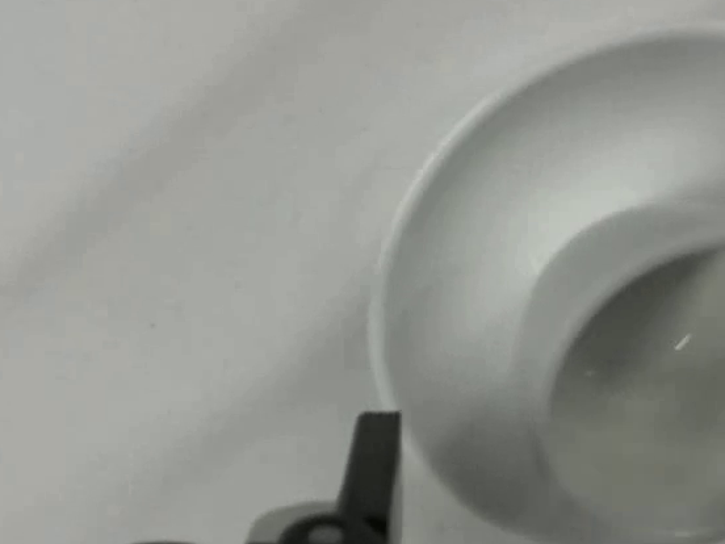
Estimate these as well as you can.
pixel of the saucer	(497, 235)
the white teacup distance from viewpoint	21.1 cm.
